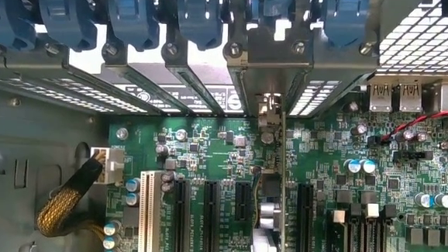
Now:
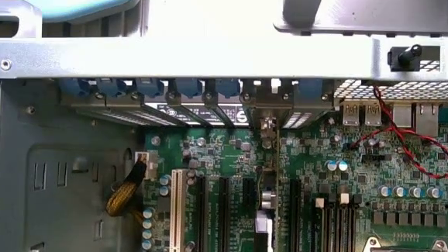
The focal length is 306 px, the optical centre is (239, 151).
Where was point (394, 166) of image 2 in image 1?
[437, 167]
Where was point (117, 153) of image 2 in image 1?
[64, 148]
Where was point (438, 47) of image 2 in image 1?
out of view
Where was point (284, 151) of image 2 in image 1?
[291, 147]
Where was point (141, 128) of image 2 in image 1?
[103, 117]
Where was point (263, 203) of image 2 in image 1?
[262, 219]
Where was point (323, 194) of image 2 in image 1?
[342, 204]
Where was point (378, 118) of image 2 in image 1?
[418, 101]
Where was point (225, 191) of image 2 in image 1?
[212, 200]
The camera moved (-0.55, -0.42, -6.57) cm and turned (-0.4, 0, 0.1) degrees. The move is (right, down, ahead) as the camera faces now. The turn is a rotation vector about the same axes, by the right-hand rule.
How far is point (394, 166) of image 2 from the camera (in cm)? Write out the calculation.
In image 1: (437, 167)
Lens distortion: small
With the camera's turn undone = (437, 167) rotated by (0.4, 0, -0.1) degrees = (437, 165)
Disparity in x = 437 - 394 = 43 px
Pixels from centre = 437 - 239 = 198 px
Depth = (focal length * move right - pixels from centre * move ahead) / disparity = (306 * (-0.55) - 198 * (-6.57)) / 43 = (-168.3 - (-1300.86)) / 43 = 1132.56 / 43 = 26.3 cm
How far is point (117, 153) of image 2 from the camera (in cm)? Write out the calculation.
In image 1: (64, 148)
Lens distortion: small
With the camera's turn undone = (64, 148) rotated by (0.4, 0, -0.1) degrees = (64, 146)
Disparity in x = 64 - 117 = -53 px
Pixels from centre = 64 - 239 = -175 px
Depth = (focal length * move right - pixels from centre * move ahead) / disparity = (306 * (-0.55) - (-175) * (-6.57)) / (-53) = (-168.3 - 1149.75) / (-53) = -1318.05 / (-53) = 24.9 cm
